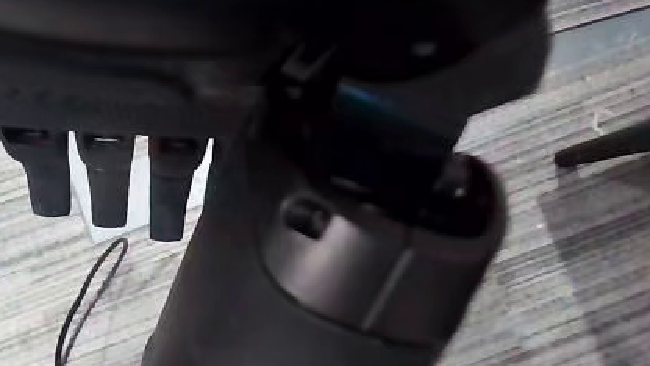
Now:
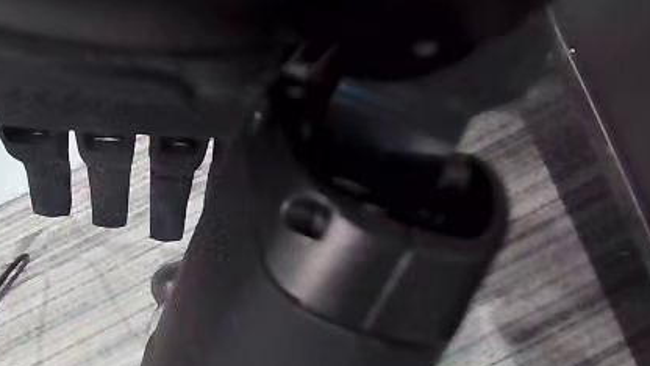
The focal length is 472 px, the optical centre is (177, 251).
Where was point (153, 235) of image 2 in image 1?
on the gripper
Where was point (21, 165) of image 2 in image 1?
moved
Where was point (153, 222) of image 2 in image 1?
on the gripper
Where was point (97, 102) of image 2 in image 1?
on the gripper
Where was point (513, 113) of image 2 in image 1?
hidden
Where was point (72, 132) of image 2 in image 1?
on the gripper
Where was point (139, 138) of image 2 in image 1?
on the gripper
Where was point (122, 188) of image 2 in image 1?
on the gripper
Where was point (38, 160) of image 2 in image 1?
on the gripper
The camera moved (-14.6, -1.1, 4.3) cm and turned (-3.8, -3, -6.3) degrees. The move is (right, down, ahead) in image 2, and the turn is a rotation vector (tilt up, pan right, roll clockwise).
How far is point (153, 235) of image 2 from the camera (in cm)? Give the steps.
In image 1: it moves with the camera, so can't triangulate
Depth ≈ 7.6 cm
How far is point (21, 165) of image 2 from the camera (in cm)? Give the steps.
In image 1: it moved, so can't triangulate
Depth ≈ 5.4 cm
